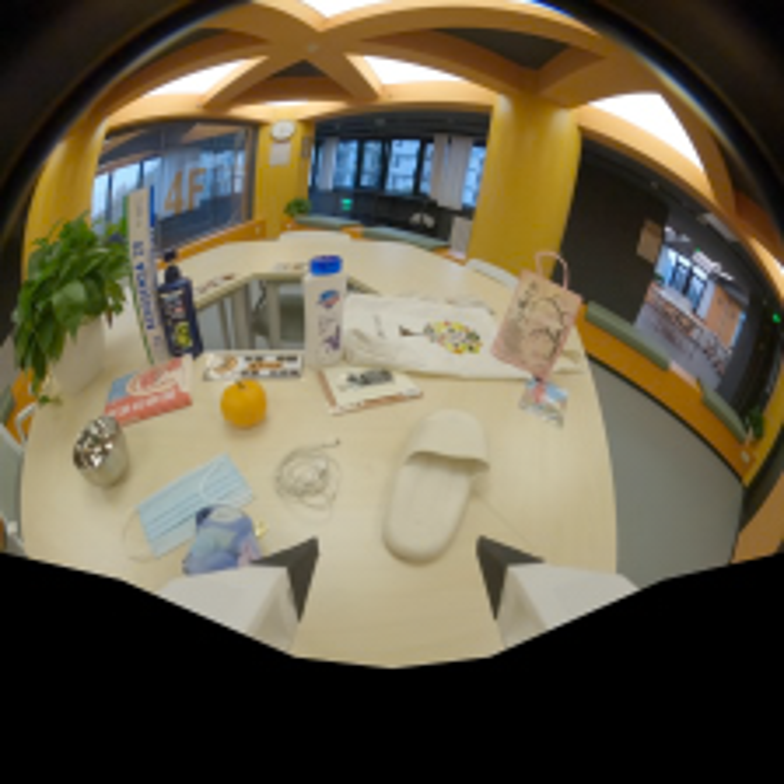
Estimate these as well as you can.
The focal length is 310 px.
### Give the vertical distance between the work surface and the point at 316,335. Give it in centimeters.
7.0 cm

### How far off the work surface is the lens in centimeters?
33.7 cm

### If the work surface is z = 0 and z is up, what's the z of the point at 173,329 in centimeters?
7.8 cm

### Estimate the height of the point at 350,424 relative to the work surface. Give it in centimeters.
0.0 cm

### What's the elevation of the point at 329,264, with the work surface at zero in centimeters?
19.4 cm

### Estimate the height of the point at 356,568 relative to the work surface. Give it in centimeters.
0.0 cm

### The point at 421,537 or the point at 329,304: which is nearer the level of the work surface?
the point at 421,537

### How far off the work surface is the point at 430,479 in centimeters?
2.0 cm

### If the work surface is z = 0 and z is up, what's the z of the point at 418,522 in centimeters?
1.8 cm

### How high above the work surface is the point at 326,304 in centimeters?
12.7 cm

